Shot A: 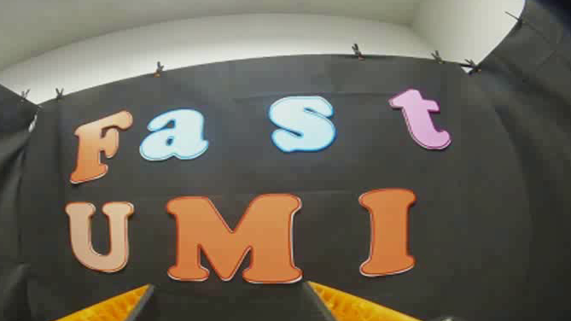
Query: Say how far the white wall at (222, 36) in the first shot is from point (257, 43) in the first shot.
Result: 30.9 cm.
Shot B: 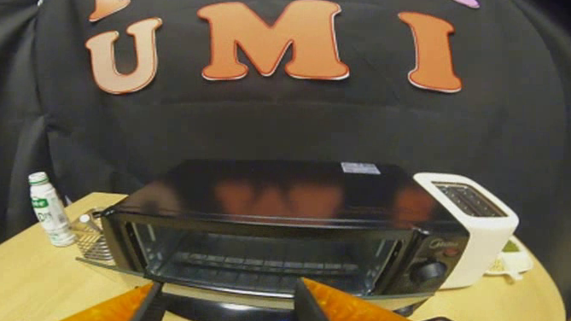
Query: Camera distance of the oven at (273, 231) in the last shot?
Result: 23.6 cm.
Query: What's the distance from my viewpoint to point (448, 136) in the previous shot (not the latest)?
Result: 87.5 cm.
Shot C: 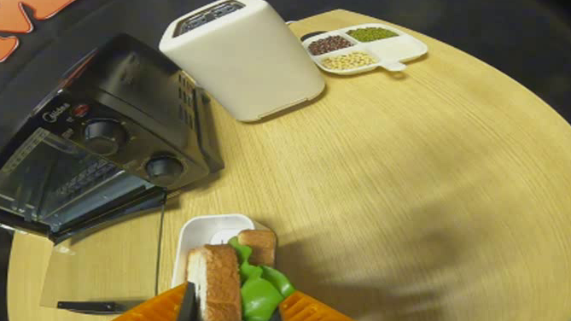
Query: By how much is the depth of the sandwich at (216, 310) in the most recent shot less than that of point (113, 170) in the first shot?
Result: 74.9 cm.
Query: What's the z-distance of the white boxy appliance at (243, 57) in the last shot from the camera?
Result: 25.2 cm.
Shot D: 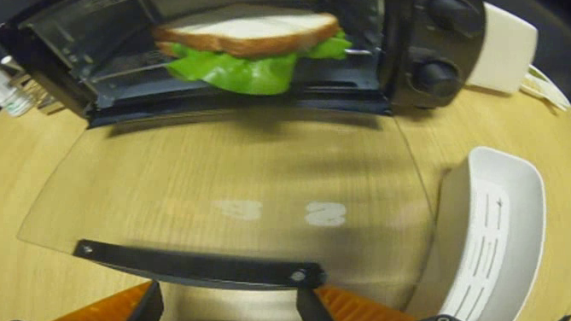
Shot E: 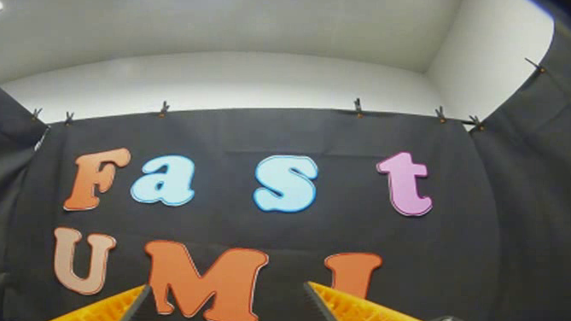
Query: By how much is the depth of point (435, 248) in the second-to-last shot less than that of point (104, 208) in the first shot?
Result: 62.7 cm.
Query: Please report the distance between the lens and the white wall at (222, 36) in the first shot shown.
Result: 214.4 cm.
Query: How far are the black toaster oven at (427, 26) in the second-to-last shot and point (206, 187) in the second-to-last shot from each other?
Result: 21.0 cm.
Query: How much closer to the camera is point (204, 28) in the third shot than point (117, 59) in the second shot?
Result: 50.5 cm.
